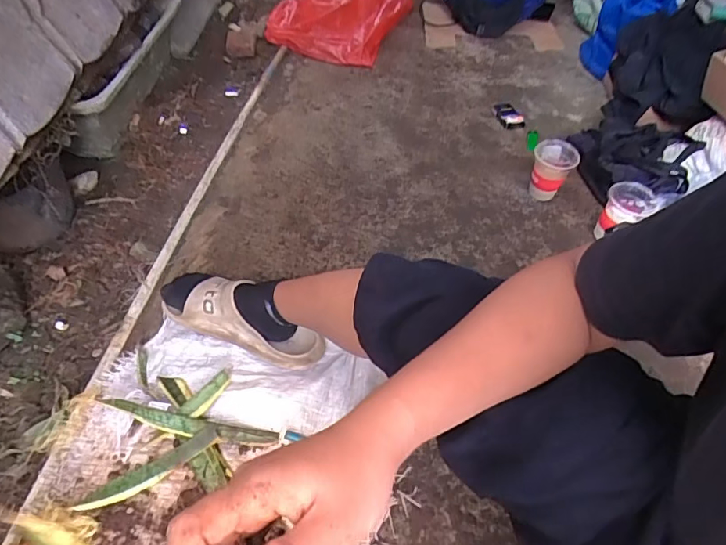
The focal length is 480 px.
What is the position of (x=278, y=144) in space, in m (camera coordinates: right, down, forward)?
(-0.211, -0.319, 1.189)

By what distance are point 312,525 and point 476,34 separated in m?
1.847

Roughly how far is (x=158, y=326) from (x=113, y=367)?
0.095m

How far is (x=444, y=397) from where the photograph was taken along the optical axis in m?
0.311

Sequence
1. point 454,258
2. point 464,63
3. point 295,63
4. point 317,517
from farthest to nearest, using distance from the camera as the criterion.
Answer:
point 464,63 > point 295,63 > point 454,258 > point 317,517

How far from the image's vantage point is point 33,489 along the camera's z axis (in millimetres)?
650

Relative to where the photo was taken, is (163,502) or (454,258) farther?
(454,258)

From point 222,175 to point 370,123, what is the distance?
43.5 centimetres

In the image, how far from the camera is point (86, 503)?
647mm

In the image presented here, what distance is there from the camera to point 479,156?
122.7 centimetres

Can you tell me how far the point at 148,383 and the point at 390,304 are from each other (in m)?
0.498

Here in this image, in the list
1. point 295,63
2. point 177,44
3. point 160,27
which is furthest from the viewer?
point 295,63

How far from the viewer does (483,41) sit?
5.688 feet

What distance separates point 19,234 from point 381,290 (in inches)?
30.14

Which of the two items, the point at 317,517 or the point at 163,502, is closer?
the point at 317,517

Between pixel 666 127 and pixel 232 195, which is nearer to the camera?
pixel 232 195

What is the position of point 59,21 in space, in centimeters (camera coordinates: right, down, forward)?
(-46.8, -38.7, 73.7)

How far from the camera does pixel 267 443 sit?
70.9cm

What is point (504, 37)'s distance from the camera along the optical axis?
175.4 cm

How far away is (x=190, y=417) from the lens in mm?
714

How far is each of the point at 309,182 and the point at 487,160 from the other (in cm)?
46.1

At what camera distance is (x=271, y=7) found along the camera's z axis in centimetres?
148.5

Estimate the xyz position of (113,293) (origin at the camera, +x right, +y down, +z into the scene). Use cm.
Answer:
(-46.0, 3.8, 88.2)
